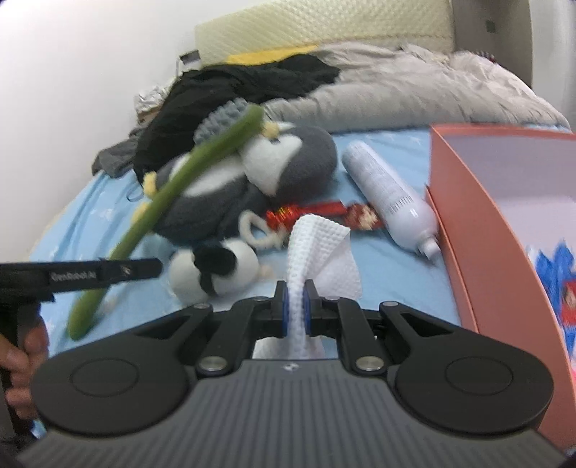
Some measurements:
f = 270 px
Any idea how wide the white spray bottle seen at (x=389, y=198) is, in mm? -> 55 millimeters.
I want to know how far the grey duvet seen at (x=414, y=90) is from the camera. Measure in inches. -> 19.4 inches.
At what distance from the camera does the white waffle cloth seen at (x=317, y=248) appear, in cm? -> 16.1 centimeters.
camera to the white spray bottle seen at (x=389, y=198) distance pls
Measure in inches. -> 12.1 inches.
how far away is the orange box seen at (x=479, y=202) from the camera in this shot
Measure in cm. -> 17.4 centimeters.
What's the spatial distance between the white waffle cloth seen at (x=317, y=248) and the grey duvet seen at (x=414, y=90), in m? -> 0.519 meters.
